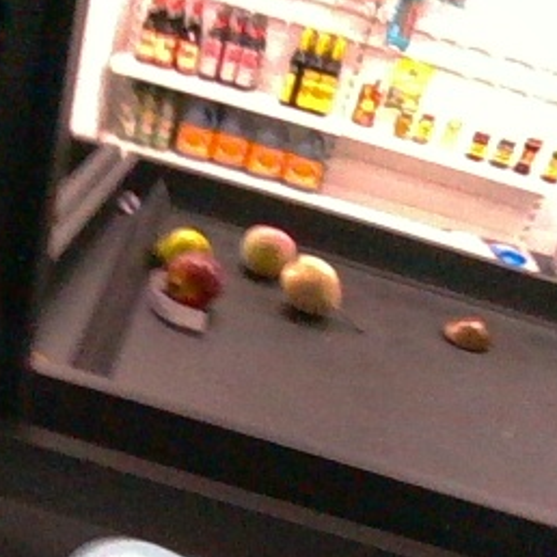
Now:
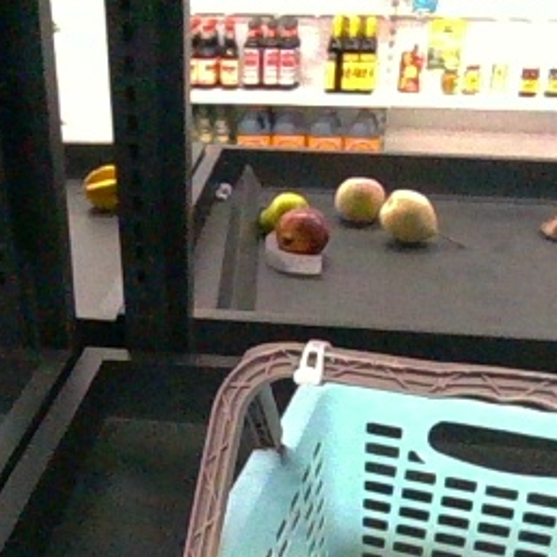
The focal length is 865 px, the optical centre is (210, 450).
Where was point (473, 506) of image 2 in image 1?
out of view
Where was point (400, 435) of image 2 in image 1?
out of view
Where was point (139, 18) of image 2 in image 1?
[12, 34]
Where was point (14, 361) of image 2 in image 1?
out of view
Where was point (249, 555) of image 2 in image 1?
out of view
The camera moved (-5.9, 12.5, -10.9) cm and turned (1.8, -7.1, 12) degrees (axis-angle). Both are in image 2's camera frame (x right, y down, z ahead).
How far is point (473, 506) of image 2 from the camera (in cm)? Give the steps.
Match in image 1: out of view, so can't triangulate
Estimated depth: about 59.8 cm
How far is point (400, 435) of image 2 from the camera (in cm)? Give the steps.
Match in image 1: out of view, so can't triangulate
Estimated depth: about 59.4 cm
